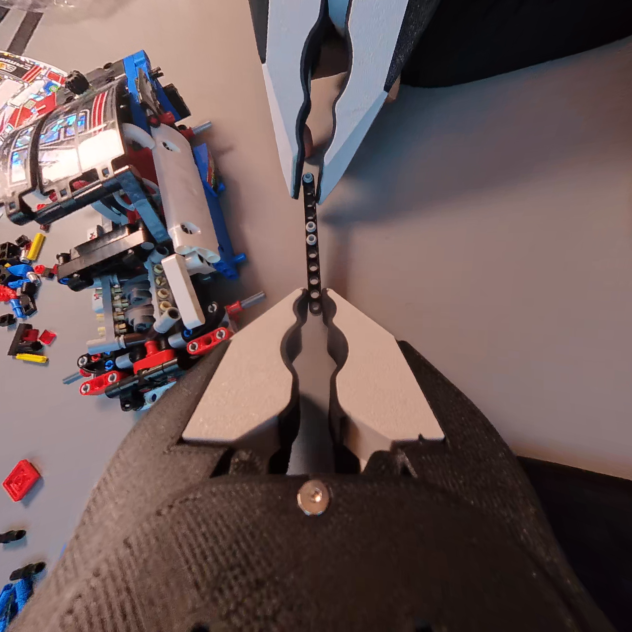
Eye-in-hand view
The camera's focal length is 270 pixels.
- direct distance the spot at (196, 0)–the long black beam seen at (311, 252): 350mm
- point-to-point distance the spot at (626, 403)–the half-built car seen at (136, 222): 255mm
- lens-to-long black beam seen at (311, 252) distance: 154mm
- the grey table seen at (478, 273) distance to camera: 151mm
- the half-built car seen at (136, 222) depth value: 140mm
